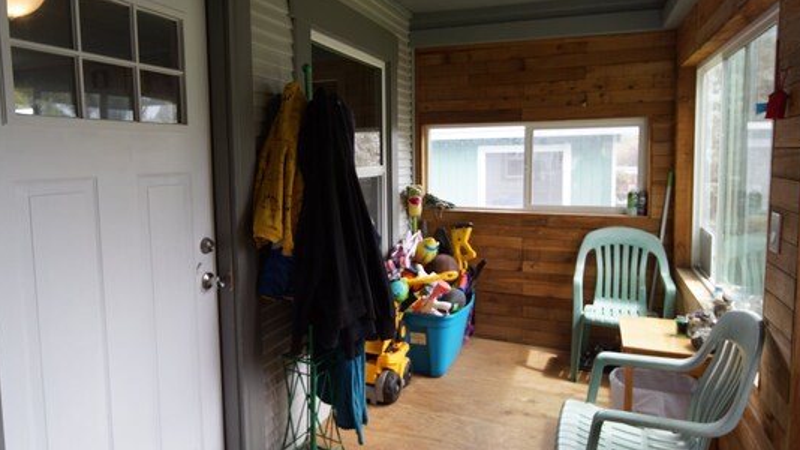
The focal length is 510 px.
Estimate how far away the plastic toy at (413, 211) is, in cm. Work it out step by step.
Edge pixels: (414, 184), (414, 231)
True size ≈ 35.3 cm
Size in the image = 231 - 184 = 47 px
Depth = focal length × true size / size in the image = 510 × 35.3 / 47 = 383.0 cm
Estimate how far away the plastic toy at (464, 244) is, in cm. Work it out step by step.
Edge pixels: (458, 224), (465, 271)
True size ≈ 34.3 cm
Size in the image = √((465 - 458)² + (271 - 224)²) = 48 px
Depth = focal length × true size / size in the image = 510 × 34.3 / 48 = 364.4 cm
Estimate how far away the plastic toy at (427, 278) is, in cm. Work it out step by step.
Edge pixels: (402, 278), (459, 276)
True size ≈ 36.8 cm
Size in the image = √((459 - 402)² + (278 - 276)²) = 57 px
Depth = focal length × true size / size in the image = 510 × 36.8 / 57 = 329.3 cm
